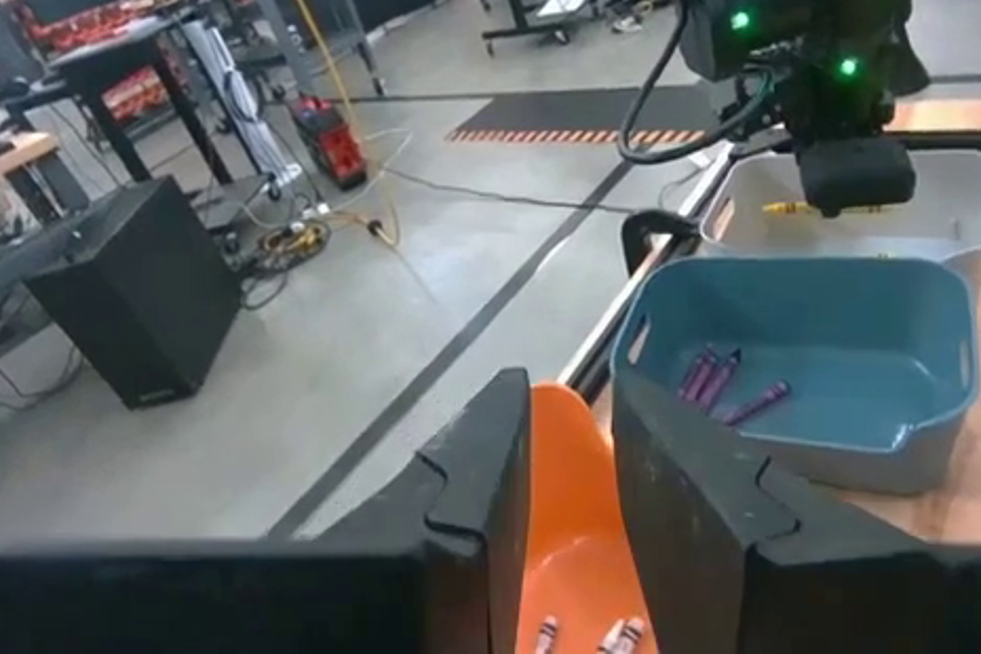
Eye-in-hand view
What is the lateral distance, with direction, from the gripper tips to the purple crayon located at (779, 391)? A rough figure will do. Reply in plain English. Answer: Roughly 18 cm to the right for the purple crayon located at (779, 391).
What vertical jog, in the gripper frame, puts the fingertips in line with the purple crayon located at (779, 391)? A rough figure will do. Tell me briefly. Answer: Move the gripper 18 cm down.
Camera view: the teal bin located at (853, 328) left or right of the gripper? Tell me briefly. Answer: Right, that's it.
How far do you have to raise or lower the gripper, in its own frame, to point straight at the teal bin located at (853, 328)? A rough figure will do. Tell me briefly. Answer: The gripper should go 14 cm down.
